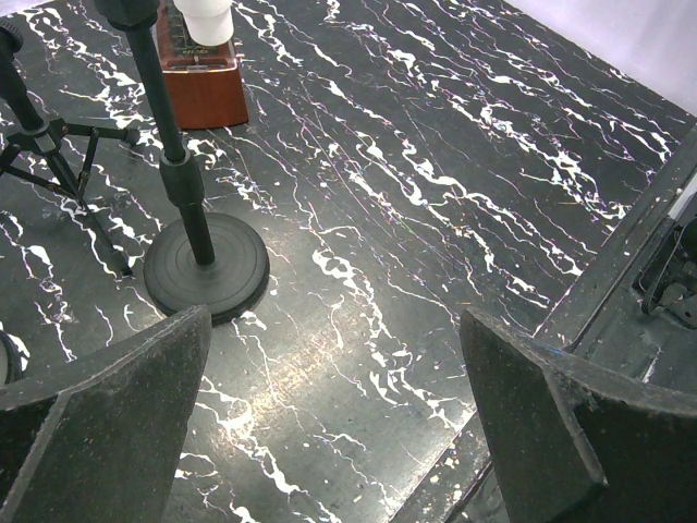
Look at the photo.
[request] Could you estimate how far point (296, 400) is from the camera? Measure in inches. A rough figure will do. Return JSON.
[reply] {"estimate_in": 14}
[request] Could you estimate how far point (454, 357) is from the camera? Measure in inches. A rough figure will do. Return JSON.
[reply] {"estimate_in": 15}
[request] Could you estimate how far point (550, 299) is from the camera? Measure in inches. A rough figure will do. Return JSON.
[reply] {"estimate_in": 17}
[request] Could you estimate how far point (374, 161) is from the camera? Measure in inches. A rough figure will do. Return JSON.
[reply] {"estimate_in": 19}
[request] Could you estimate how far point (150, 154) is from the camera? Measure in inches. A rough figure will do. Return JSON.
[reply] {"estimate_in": 18}
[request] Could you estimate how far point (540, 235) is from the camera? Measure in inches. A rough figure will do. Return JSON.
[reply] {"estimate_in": 18}
